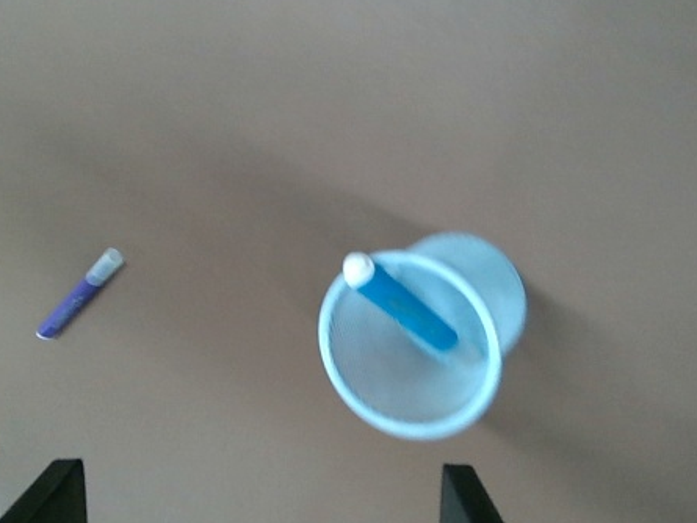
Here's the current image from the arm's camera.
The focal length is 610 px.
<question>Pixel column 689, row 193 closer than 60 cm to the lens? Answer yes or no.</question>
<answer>yes</answer>
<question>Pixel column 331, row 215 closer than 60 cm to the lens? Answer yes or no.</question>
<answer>yes</answer>
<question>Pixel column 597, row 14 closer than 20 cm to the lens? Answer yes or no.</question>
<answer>no</answer>
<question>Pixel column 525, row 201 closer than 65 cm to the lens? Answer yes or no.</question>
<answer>yes</answer>
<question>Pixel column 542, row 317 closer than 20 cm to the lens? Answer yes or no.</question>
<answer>no</answer>
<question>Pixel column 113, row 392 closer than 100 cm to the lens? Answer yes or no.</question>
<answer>yes</answer>
